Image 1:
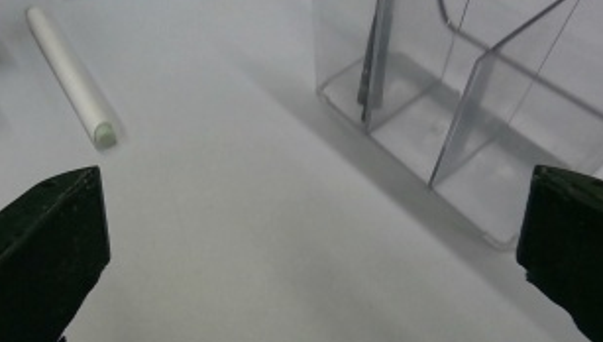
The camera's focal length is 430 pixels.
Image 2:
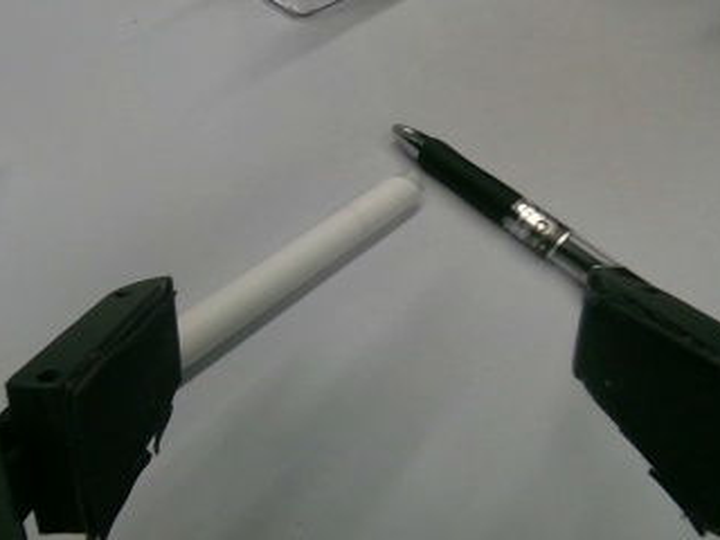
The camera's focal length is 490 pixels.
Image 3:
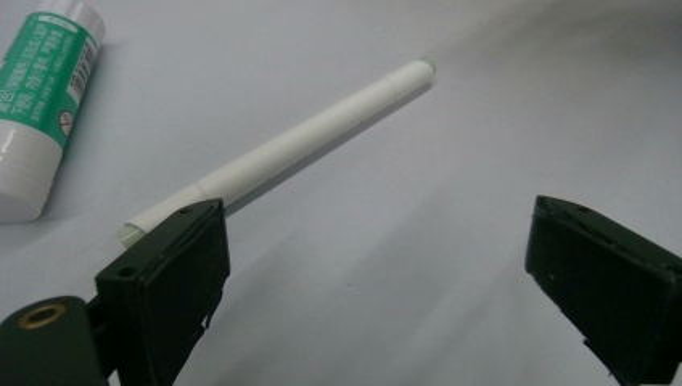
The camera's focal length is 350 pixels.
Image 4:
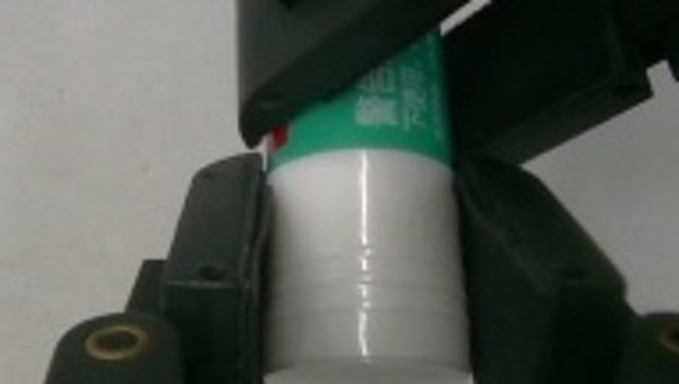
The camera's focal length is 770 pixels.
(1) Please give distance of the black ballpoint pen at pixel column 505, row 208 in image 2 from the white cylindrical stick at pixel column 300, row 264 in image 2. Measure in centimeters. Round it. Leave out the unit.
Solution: 7
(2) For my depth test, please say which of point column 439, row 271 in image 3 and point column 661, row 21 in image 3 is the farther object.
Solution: point column 661, row 21 in image 3
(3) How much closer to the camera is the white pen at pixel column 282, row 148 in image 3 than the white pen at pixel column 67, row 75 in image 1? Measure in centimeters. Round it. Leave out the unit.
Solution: 11
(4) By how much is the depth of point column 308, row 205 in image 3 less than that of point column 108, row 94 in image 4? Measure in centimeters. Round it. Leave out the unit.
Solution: 4
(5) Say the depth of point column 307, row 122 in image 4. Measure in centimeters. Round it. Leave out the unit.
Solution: 8
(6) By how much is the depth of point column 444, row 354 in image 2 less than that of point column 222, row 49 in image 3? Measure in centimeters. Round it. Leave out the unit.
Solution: 3
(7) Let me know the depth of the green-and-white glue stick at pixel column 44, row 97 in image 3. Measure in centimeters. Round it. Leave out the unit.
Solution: 12
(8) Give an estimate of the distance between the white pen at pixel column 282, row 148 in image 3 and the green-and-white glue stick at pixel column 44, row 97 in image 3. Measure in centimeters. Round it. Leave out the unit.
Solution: 9
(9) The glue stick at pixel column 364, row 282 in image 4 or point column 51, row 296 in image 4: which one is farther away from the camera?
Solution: point column 51, row 296 in image 4
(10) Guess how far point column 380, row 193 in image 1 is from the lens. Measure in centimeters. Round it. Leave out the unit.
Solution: 20
